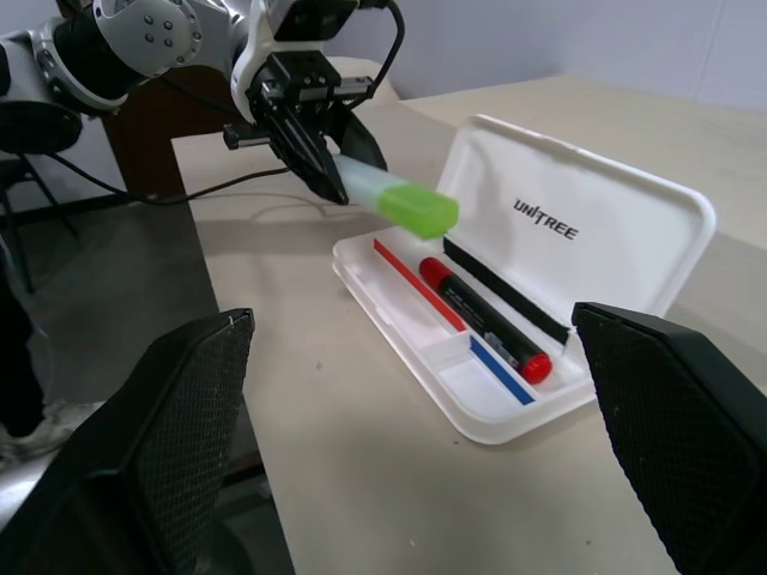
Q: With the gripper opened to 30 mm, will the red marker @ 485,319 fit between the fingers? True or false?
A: True.
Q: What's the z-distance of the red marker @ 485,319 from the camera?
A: It's roughly 10.9 in from the lens.
